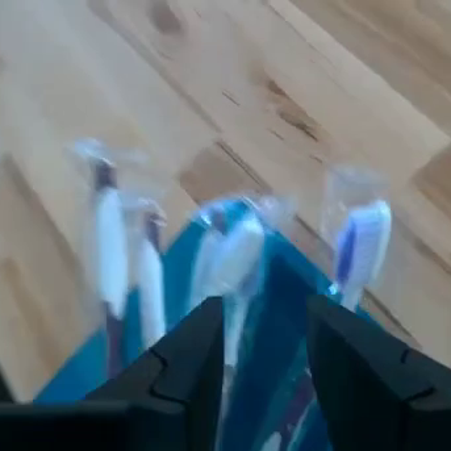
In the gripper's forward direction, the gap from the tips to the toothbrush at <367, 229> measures 5.0 centimetres.
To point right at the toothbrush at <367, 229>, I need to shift 3.9 centimetres to the right and 0.4 centimetres up.
